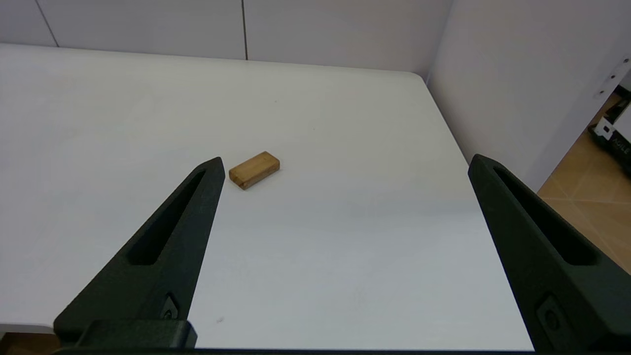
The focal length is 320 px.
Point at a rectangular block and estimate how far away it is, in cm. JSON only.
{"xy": [259, 166], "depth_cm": 39.6}
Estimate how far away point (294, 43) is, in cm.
64.6
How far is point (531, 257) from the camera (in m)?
0.085
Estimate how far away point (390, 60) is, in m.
0.672
